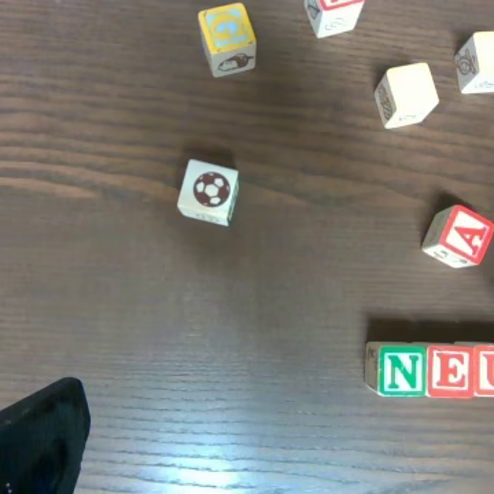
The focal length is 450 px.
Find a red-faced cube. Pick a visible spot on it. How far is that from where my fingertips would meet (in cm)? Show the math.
Where the fingertips would meet: pixel (295, 405), depth ≈ 9.5 cm
Red-faced cube: pixel (463, 231), depth ≈ 27.9 cm
Forward = object depth - fingertip depth = 27.9 - 9.5 = 18.4 cm
Right of the fingertips ≈ 10.3 cm
Down from the fingertips ≈ -4.4 cm
Total distance = √(forward² + right² + down²) = √(18.4² + 10.3² + (-4.4)²) = 21.5 cm
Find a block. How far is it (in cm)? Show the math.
Position in the image: (486, 56)
Opposite edges: (485, 31), (489, 92)
Apparent span = √((489 - 485)² + (92 - 31)²) = 61 px
Physical span ≈ 4.1 cm
Depth = focal length × physical span / apparent span = 450 × 4.1 / 61 = 30.2 cm
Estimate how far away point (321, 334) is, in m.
0.290
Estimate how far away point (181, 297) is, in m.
0.283
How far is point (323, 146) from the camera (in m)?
0.308
